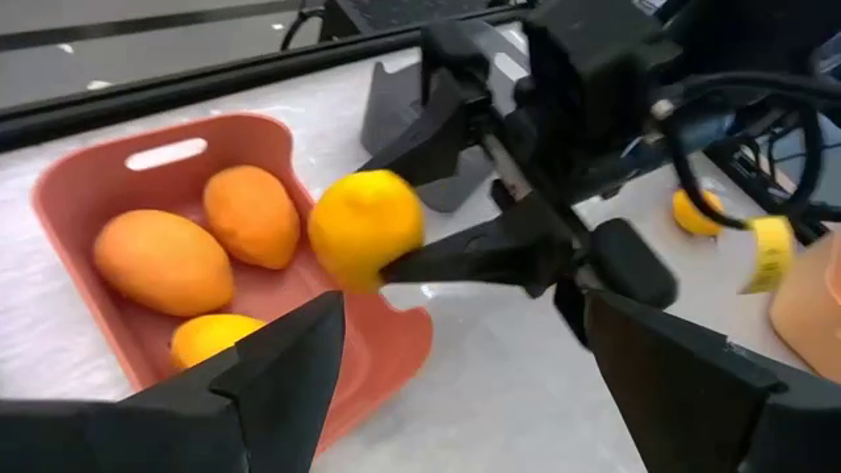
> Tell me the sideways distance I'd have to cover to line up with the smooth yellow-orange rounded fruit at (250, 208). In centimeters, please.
left 12.5 centimeters
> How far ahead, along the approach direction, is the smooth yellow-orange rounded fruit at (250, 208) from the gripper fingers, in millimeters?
172 millimeters
